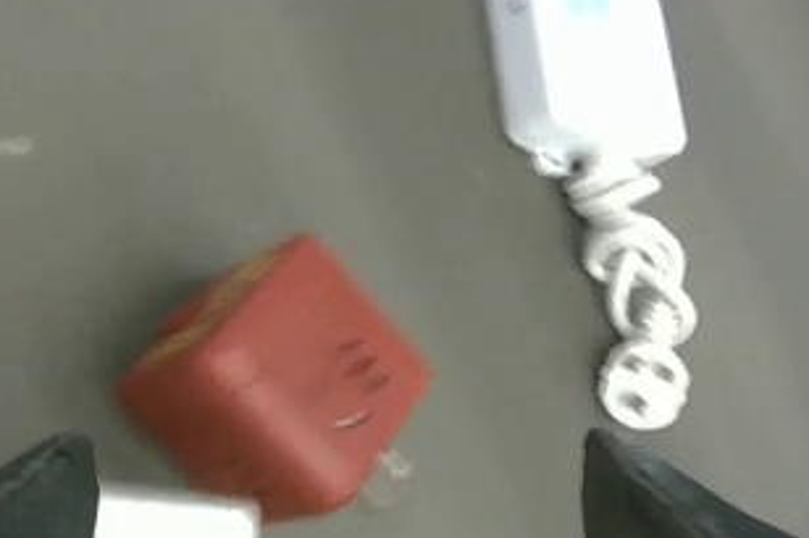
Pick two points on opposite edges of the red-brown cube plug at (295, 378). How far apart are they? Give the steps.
Actual size: about 7.2 cm
Opposite edges: (187, 474), (378, 306)
Apparent size = sqrt((378 - 187)^2 + (474 - 306)^2) = 254 px
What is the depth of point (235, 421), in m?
0.258
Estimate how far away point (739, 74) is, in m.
0.530
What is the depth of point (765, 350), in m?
0.486
